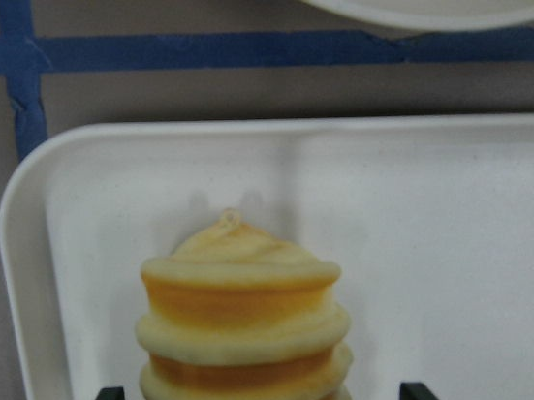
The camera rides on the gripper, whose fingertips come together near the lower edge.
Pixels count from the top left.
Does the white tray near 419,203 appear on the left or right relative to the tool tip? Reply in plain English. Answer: Horizontally, the white tray near 419,203 is offset from the gripper to the right.
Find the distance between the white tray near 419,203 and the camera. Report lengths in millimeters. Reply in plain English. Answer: The photo places the white tray near 419,203 at a depth of 149 mm.
